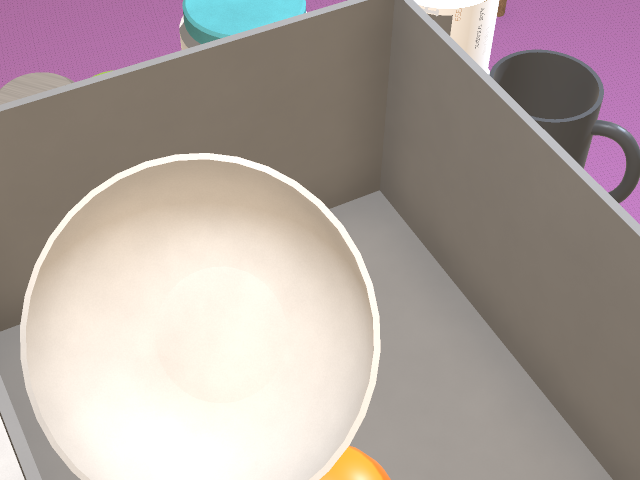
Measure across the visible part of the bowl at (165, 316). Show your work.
Physical span ~ 16.8 cm
Edges: (22, 316), (378, 316)
Span in pixels = 378 - 22 = 356 px
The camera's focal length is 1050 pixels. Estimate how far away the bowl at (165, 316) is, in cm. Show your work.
Distance = focal length * physical span / span in pixels = 1050 * 16.8 / 356 = 49.6 cm
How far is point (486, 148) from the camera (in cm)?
59.7
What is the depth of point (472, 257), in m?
0.66
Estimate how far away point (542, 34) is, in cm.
215.2
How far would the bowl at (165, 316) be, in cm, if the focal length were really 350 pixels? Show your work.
Distance = focal length * physical span / span in pixels = 350 * 16.8 / 356 = 16.5 cm
